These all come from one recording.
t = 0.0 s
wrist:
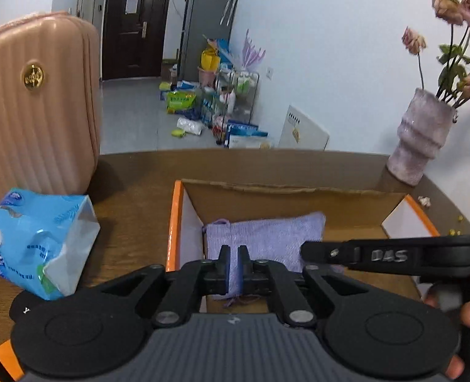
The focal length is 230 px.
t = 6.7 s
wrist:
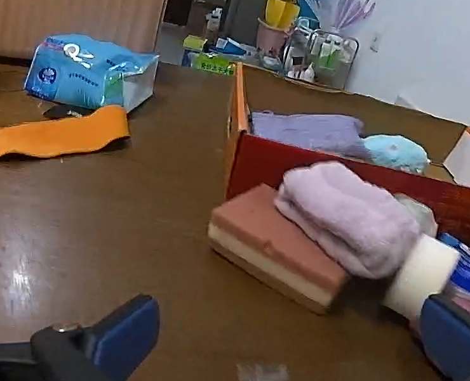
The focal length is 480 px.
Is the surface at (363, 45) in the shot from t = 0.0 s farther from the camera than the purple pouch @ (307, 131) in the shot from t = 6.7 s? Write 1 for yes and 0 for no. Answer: 1
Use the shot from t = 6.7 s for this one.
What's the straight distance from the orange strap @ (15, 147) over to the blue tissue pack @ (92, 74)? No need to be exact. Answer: approx. 14 cm
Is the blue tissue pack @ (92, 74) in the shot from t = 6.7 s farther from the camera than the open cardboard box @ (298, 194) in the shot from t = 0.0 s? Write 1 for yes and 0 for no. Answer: 1
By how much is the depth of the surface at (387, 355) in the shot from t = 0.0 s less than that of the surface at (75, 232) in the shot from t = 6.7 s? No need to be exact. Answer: 29 cm
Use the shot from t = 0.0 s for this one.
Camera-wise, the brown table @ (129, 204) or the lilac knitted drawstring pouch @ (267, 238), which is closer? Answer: the lilac knitted drawstring pouch
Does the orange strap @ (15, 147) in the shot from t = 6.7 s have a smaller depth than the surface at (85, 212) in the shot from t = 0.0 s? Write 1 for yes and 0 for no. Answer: 0
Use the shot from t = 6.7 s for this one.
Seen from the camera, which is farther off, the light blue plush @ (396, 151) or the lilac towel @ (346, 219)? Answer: the light blue plush
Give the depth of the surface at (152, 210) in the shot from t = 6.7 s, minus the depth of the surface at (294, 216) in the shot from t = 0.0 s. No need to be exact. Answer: 11 cm
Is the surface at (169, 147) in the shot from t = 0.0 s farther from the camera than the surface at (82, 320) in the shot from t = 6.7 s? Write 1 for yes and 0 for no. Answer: 1
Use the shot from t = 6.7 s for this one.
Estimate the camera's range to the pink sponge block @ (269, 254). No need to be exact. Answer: approx. 31 cm
